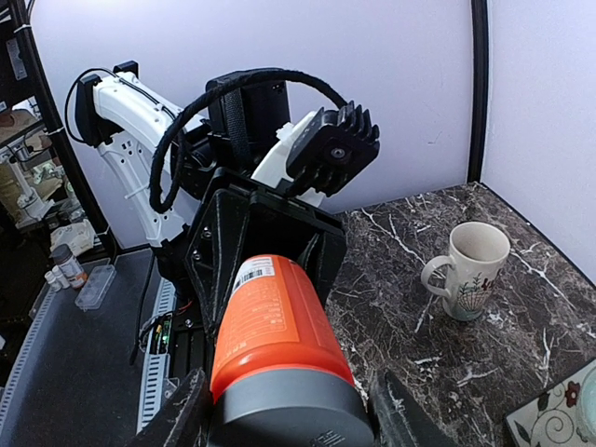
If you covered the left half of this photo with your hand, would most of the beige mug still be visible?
Yes
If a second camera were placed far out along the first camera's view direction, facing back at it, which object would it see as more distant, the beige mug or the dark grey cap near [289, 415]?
The dark grey cap
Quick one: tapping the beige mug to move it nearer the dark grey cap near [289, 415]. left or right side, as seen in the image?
Right
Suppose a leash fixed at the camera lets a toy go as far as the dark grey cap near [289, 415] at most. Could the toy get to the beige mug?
No
